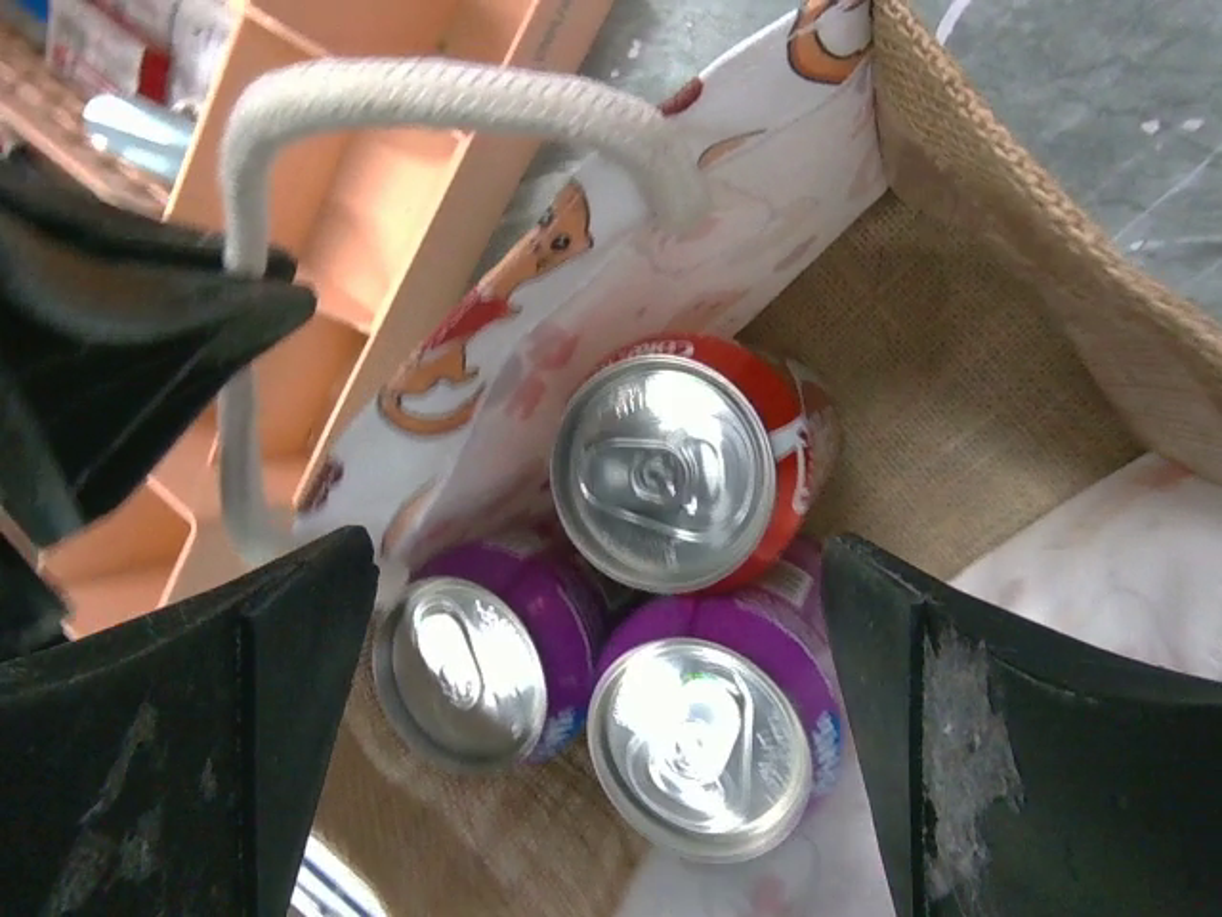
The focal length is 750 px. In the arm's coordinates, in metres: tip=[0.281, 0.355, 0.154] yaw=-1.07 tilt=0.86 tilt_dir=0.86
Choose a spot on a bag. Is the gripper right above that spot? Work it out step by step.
Bag: pixel (999, 362)
Spot straight below the gripper: (654, 516)
Error right in the picture: about 0.079 m
Error up in the picture: about 0.038 m
Picture right, in the arm's axes = (cos(yaw), sin(yaw)) = (cos(-1.07), sin(-1.07)) = (0.480, -0.877)
Picture up, in the arm's axes = (-sin(yaw), cos(yaw)) = (0.877, 0.480)
Move = error right * picture right + error up * picture up = 0.079 * (0.480, -0.877) + 0.038 * (0.877, 0.480) = (0.071, -0.051) m
Target = tip + move = (0.281, 0.355) + (0.071, -0.051) = (0.352, 0.304) m
Distance to move = sqrt(0.071^2 + (-0.051)^2) = 0.087 m
Lined up (within 0.02 m)? 0.087 >= 0.02, so no
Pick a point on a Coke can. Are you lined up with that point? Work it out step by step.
Coke can: pixel (694, 453)
Spot straight below the gripper: (654, 516)
Error right in the picture: about 0.009 m
Error up in the picture: about 0.014 m
Picture right, in the arm's axes = (cos(yaw), sin(yaw)) = (cos(-1.07), sin(-1.07)) = (0.480, -0.877)
Picture up, in the arm's axes = (-sin(yaw), cos(yaw)) = (0.877, 0.480)
Move = error right * picture right + error up * picture up = 0.009 * (0.480, -0.877) + 0.014 * (0.877, 0.480) = (0.017, -0.001) m
Target = tip + move = (0.281, 0.355) + (0.017, -0.001) = (0.298, 0.354) m
Distance to move = sqrt(0.017^2 + (-0.001)^2) = 0.017 m
Lined up (within 0.02 m)? 0.017 < 0.02, so yes
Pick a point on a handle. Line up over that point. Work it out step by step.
Handle: pixel (316, 96)
Spot straight below the gripper: (654, 516)
Error right in the picture: about -0.028 m
Error up in the picture: about 0.074 m
Picture right, in the arm's axes = (cos(yaw), sin(yaw)) = (cos(-1.07), sin(-1.07)) = (0.480, -0.877)
Picture up, in the arm's axes = (-sin(yaw), cos(yaw)) = (0.877, 0.480)
Move = error right * picture right + error up * picture up = -0.028 * (0.480, -0.877) + 0.074 * (0.877, 0.480) = (0.051, 0.060) m
Target = tip + move = (0.281, 0.355) + (0.051, 0.060) = (0.332, 0.415) m
Distance to move = sqrt(0.051^2 + 0.060^2) = 0.079 m
Lined up before moving (within 0.02 m)? 0.079 >= 0.02, so no
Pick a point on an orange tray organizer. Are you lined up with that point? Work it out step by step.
Orange tray organizer: pixel (388, 214)
Spot straight below the gripper: (654, 516)
Error right in the picture: about -0.144 m
Error up in the picture: about 0.096 m
Picture right, in the arm's axes = (cos(yaw), sin(yaw)) = (cos(-1.07), sin(-1.07)) = (0.480, -0.877)
Picture up, in the arm's axes = (-sin(yaw), cos(yaw)) = (0.877, 0.480)
Move = error right * picture right + error up * picture up = -0.144 * (0.480, -0.877) + 0.096 * (0.877, 0.480) = (0.015, 0.172) m
Target = tip + move = (0.281, 0.355) + (0.015, 0.172) = (0.296, 0.527) m
Distance to move = sqrt(0.015^2 + 0.172^2) = 0.173 m
Lined up (within 0.02 m)? 0.173 >= 0.02, so no
